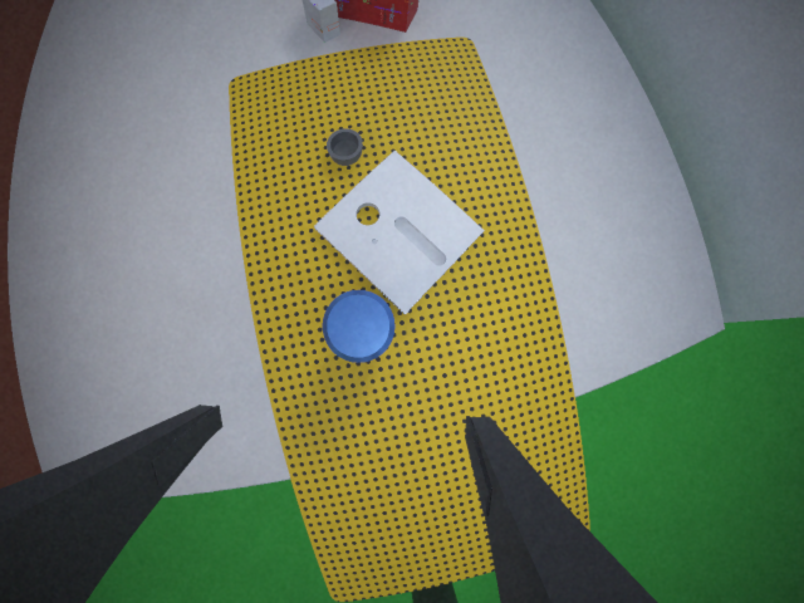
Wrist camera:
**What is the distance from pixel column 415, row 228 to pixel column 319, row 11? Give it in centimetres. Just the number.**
30.0

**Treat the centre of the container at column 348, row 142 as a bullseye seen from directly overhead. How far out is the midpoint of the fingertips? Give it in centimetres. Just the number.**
24.1

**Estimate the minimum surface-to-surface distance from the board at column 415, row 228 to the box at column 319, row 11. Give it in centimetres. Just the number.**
20.3

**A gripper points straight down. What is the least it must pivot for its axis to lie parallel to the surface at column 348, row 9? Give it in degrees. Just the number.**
0

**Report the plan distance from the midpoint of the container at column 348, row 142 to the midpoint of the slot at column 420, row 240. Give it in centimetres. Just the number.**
13.8

